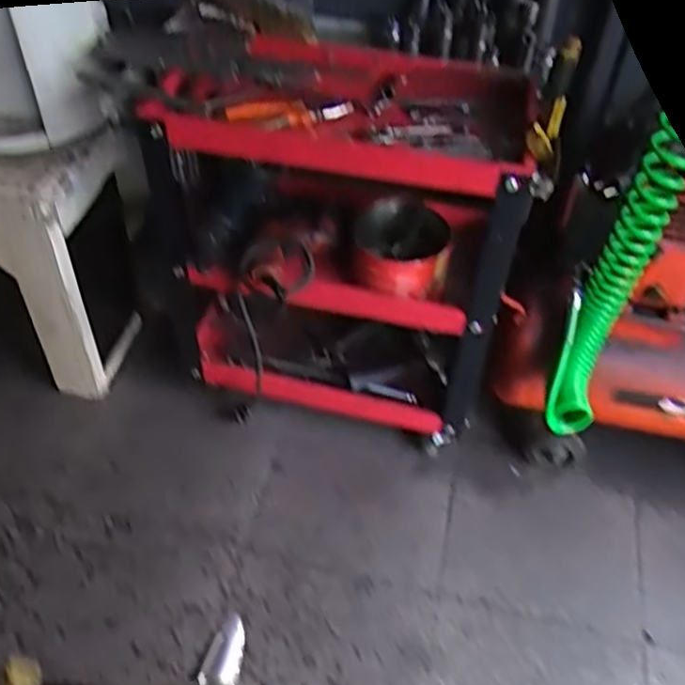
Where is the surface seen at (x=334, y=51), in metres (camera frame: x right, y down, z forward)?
(-0.011, -0.422, 1.064)

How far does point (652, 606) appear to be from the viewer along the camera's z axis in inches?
41.95

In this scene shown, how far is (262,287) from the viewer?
3.359 feet

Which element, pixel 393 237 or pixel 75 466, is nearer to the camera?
pixel 393 237

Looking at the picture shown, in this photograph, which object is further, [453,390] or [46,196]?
[453,390]

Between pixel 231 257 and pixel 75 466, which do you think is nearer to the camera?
pixel 231 257

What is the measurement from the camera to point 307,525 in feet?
3.782

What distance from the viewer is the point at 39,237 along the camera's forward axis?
3.236 feet

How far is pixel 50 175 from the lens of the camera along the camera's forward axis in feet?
3.386

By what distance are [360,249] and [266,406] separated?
29.7cm

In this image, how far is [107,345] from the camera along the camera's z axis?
1.396 m

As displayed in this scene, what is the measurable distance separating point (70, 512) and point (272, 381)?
40.1cm

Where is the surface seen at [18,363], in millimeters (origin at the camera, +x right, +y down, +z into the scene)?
(-582, 37, 1318)

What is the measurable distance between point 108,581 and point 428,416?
0.545m

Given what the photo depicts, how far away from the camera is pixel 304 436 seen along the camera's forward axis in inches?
46.91

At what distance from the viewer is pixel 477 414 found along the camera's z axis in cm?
118.1

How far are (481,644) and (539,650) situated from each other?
0.264 ft

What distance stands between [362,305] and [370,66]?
335 mm

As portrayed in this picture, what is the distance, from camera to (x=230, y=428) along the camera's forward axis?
1241 millimetres

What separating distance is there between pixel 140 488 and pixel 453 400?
52.2 cm

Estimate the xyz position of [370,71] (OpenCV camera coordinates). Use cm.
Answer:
(3.9, -37.4, 101.5)
